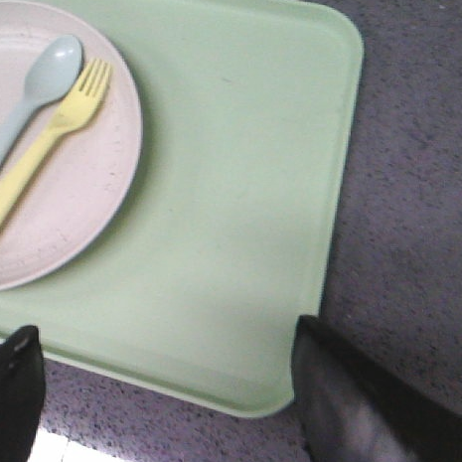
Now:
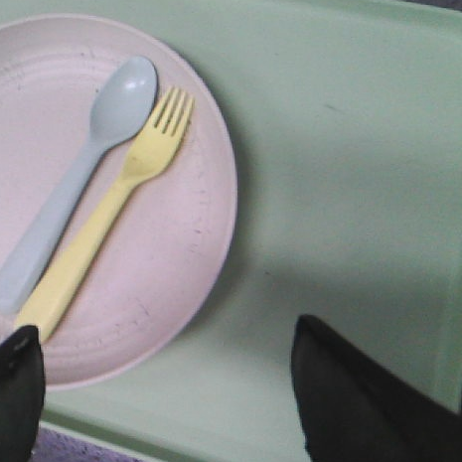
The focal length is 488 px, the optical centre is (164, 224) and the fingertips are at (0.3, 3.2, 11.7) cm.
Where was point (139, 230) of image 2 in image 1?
[62, 173]
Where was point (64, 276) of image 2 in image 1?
out of view
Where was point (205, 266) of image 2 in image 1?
[114, 198]
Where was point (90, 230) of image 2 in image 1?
[20, 170]
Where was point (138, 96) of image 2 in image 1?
[66, 66]
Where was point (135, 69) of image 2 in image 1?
[65, 44]
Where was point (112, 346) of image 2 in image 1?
[32, 265]
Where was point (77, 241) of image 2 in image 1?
[7, 179]
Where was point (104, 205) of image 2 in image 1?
[33, 150]
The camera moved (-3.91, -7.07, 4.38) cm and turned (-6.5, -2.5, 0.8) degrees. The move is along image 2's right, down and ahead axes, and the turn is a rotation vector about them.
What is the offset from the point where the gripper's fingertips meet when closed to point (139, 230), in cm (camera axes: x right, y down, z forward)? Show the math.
Same point in image 1: (62, 173)
Lens distortion: small
With the camera's turn undone = (62, 173) rotated by (6.5, 2.5, -0.8) degrees = (81, 118)
Shift in y = 118 - 230 = -112 px
Pixels from centre = 118 - 224 = -106 px
Depth = (focal length × move down - pixels from centre × move ahead) / shift = (488 × (-7.07) - (-106) × 4.38) / (-112) = (-3450.16 - (-464.28)) / (-112) = -2985.88 / (-112) = 26.7 cm
Right of the camera = (x - centre x) × depth / focal length = (139 - 164) × 26.7 / 488 = -1.4 cm
Down from the camera = (y - centre y) × depth / focal length = (230 - 224) × 26.7 / 488 = 0.3 cm
Offset = (right, down, depth) - fingertips = (-1.4, 0.3, 26.7) - (0.3, 3.2, 11.7) = (-1.7, -2.9, 15.0) cm
Is that point where the fingertips would close? no
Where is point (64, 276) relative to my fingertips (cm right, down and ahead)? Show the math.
Same point in image 1: out of view, so can't triangulate
Estimated depth ≈ 26.4 cm
Right of the camera = (x - centre x) × depth / focal length = (64 - 164) × 26.4 / 488 = -5.4 cm
Down from the camera = (y - centre y) × depth / focal length = (276 - 224) × 26.4 / 488 = 2.8 cm
Offset = (right, down, depth) - fingertips = (-5.4, 2.8, 26.4) - (0.3, 3.2, 11.7) = (-5.7, -0.4, 14.7) cm
Is that point where the fingertips would close? no
